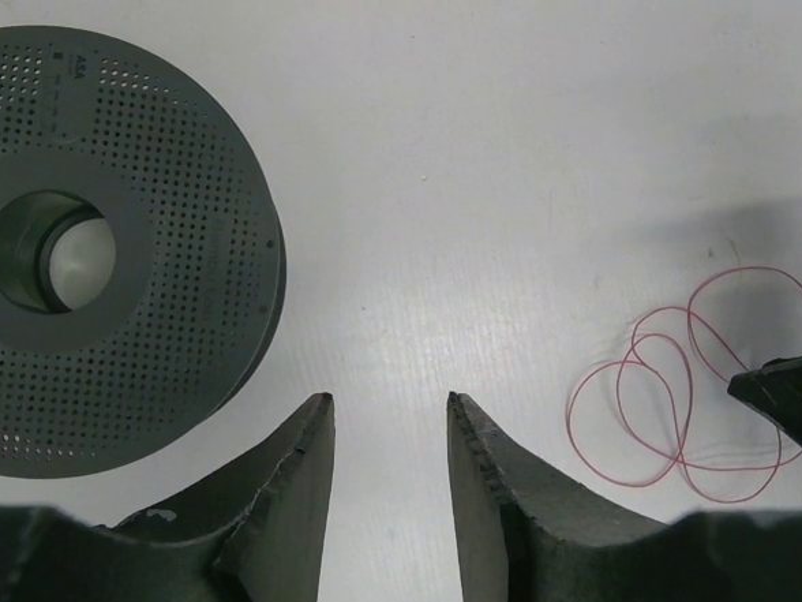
Input: fingertips to the dark grey perforated round spool located at (37, 395), forward component along the gripper's pointing direction only?
Output: I'd say 0.065 m.
Input: For the next grasp on the dark grey perforated round spool located at (37, 395), shift left or shift right?
Output: I'm going with left.
